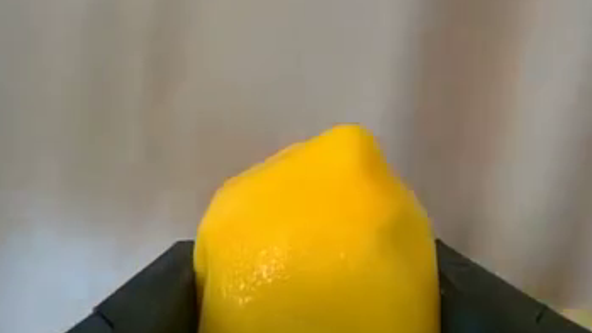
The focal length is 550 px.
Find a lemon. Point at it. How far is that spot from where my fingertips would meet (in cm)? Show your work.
Where the fingertips would meet: pixel (305, 270), depth ≈ 11.0 cm
Lemon: pixel (312, 247), depth ≈ 8.3 cm
Forward = object depth - fingertip depth = 8.3 - 11.0 = -2.7 cm
Right of the fingertips ≈ -0.1 cm
Down from the fingertips ≈ -0.8 cm
Distance = sqrt(forward^2 + right^2 + down^2) = sqrt((-2.7)^2 + (-0.1)^2 + (-0.8)^2) = 2.8 cm
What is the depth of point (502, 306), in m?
0.075
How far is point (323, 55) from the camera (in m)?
0.159
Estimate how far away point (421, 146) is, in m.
0.172
